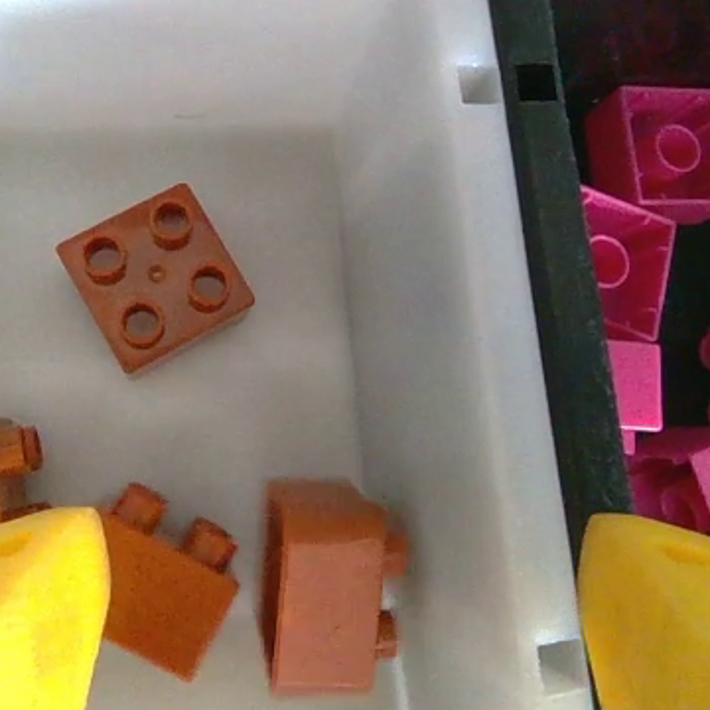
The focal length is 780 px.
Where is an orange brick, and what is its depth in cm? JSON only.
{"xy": [328, 580], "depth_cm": 14.7}
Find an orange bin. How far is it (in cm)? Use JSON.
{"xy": [117, 26], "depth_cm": 14.5}
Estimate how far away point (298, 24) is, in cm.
14.9
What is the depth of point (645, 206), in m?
0.191
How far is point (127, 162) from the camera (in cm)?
19.1
